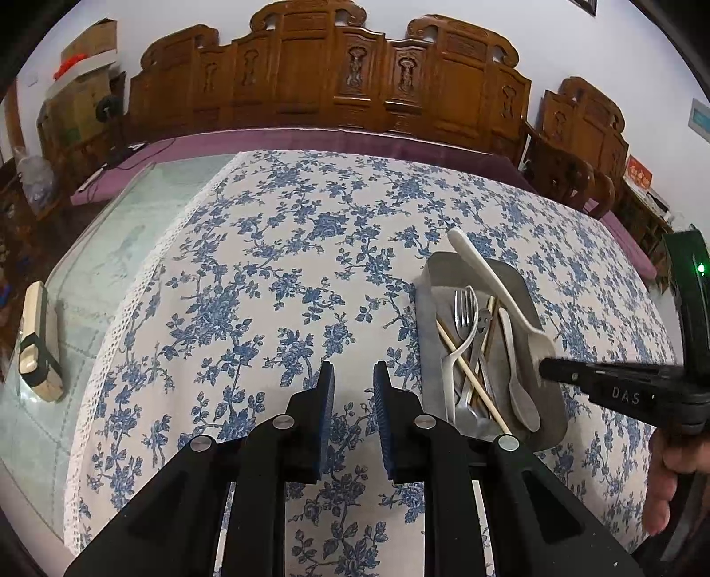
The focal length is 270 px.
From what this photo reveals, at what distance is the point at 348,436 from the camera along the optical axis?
20.7cm

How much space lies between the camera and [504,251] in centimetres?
38.3

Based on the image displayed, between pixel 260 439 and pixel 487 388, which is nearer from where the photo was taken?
pixel 260 439

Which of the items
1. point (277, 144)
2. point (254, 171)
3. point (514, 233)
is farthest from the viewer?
point (277, 144)

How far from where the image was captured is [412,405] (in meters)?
0.094

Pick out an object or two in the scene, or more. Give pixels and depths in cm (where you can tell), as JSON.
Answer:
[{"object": "black band", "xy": [39, 341]}, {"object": "glass-topped table", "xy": [102, 266]}, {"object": "carved wooden bench", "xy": [329, 80], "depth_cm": 88.9}, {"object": "grey metal tray", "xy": [427, 284], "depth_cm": 25.4}, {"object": "blue-flowered tablecloth", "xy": [275, 249], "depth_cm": 33.6}, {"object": "white spoon", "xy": [520, 391], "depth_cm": 23.4}]

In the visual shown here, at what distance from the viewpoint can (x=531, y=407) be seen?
8.44 inches

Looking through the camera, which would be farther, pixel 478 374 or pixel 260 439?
pixel 478 374

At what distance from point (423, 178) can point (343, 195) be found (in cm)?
18.8

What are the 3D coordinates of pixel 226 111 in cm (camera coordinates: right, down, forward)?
(-60.9, -90.7, 95.6)

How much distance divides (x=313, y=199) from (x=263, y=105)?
966 millimetres

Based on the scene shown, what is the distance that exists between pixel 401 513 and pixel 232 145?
1.155m

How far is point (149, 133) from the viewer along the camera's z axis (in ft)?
3.175

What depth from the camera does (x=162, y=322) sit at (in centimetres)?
25.1

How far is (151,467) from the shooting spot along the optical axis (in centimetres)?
15.9

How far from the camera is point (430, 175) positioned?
52.0 centimetres

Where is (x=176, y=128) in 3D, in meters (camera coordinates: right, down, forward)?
(-0.926, -0.906, 0.978)

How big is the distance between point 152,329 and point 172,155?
1.019m
